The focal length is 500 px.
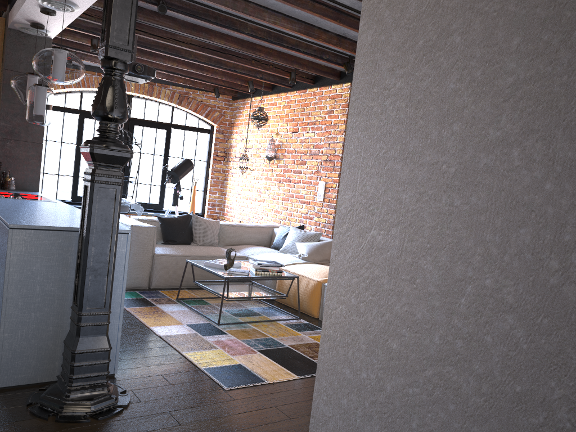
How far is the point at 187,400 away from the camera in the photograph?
264 cm

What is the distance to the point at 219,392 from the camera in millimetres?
2792

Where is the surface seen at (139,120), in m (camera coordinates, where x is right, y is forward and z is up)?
(-2.48, 8.35, 1.65)

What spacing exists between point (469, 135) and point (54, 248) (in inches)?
95.4

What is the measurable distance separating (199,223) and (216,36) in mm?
2081

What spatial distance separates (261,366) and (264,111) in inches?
205

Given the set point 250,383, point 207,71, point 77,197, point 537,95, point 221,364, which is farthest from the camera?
point 77,197

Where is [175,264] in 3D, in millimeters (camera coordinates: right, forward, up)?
(-1172, 5184, -472)

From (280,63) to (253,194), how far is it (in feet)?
7.43

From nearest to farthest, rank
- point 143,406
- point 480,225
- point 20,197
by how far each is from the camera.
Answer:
1. point 480,225
2. point 143,406
3. point 20,197

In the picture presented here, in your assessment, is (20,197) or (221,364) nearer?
(221,364)

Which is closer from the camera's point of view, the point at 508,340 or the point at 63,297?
the point at 508,340

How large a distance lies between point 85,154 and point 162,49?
3.98 m

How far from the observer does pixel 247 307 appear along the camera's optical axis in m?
4.75

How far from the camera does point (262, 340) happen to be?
3.81 metres

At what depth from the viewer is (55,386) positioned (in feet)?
8.10

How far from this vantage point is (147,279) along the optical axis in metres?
5.05

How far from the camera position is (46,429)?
2192mm

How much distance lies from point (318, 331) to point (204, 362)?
1.30m

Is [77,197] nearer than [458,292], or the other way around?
[458,292]

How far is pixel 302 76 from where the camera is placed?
654 centimetres

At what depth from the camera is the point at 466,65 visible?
65cm

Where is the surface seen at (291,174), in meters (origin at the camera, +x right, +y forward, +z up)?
(0.05, 7.04, 0.63)
